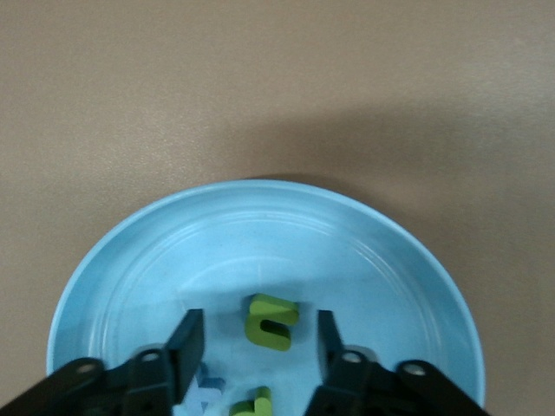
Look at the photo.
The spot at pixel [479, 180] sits 0.158 meters from the camera.
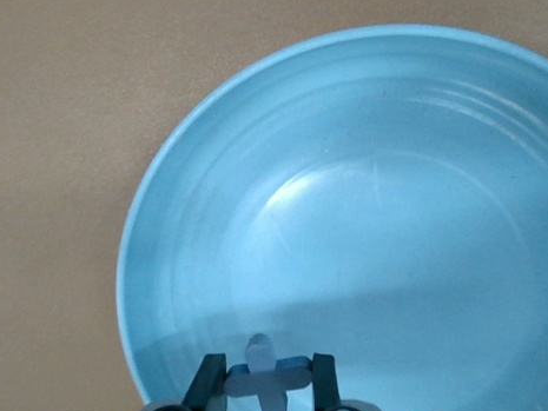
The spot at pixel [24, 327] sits 0.212 meters from the camera.
